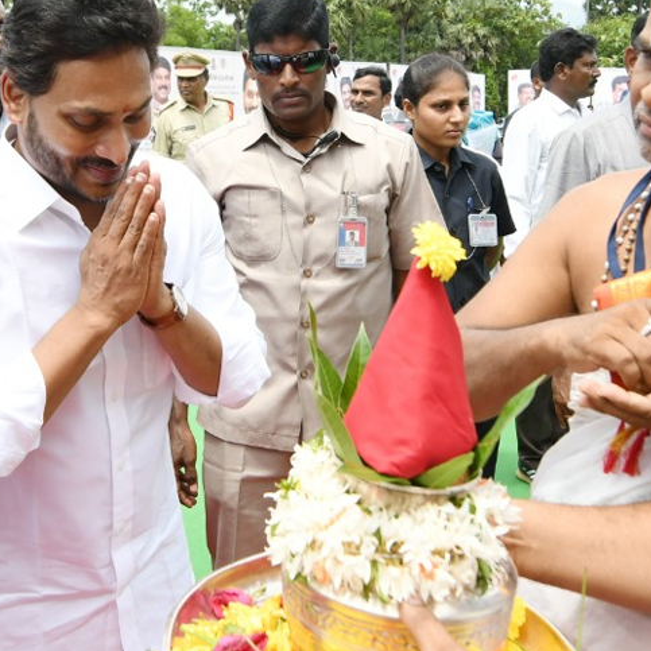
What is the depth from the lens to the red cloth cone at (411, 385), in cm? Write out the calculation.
Edge pixels: (412, 267), (445, 462)
Actual size parallel to the image plane: about 28.3 cm
Apparent size = sqrt((445 - 412)^2 + (462 - 267)^2) = 198 px
Focal length: about 1000 px
Distance = focal length * actual size / apparent size = 1000 * 28.3 / 198 = 142.9 cm
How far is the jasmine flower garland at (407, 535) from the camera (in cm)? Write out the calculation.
Edge pixels: (272, 498), (507, 558)
Actual size parallel to the image plane: about 34.7 cm
Apparent size = sqrt((507 - 272)^2 + (558 - 498)^2) = 243 px
Distance = focal length * actual size / apparent size = 1000 * 34.7 / 243 = 142.8 cm
